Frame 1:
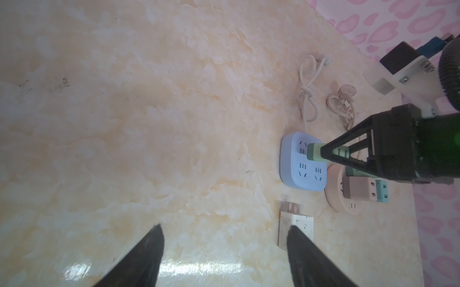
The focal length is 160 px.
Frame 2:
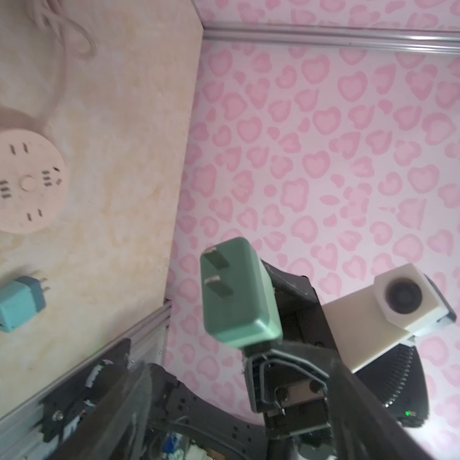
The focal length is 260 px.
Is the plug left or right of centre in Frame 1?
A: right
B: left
A
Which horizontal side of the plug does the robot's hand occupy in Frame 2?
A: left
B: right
B
